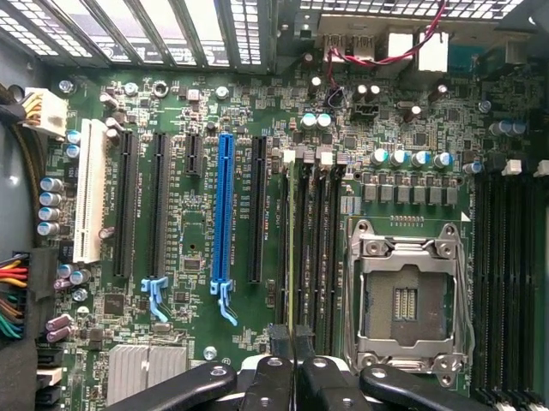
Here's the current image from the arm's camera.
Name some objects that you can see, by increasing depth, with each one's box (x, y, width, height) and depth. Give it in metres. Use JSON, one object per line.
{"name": "white expansion slot", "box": [73, 119, 34, 145], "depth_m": 0.201}
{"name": "white power connector", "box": [22, 87, 46, 51], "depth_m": 0.201}
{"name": "blue expansion slot", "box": [210, 134, 28, 192], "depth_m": 0.203}
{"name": "black memory slot", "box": [113, 131, 26, 147], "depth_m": 0.206}
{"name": "black expansion slot", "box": [148, 133, 23, 144], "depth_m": 0.207}
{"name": "black memory slot", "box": [323, 167, 21, 188], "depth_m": 0.207}
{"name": "black expansion slot", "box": [248, 136, 19, 147], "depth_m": 0.207}
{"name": "black expansion slot", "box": [184, 133, 19, 44], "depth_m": 0.208}
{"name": "black memory slot", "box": [274, 175, 15, 149], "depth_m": 0.212}
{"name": "black memory slot", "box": [294, 164, 17, 161], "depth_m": 0.213}
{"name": "black memory slot", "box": [310, 169, 17, 185], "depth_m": 0.213}
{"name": "black memory slot", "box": [488, 176, 19, 214], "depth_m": 0.213}
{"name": "green motherboard", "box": [55, 65, 490, 346], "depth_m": 0.214}
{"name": "black memory slot", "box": [504, 177, 20, 214], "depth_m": 0.215}
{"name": "black memory slot", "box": [472, 175, 20, 220], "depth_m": 0.215}

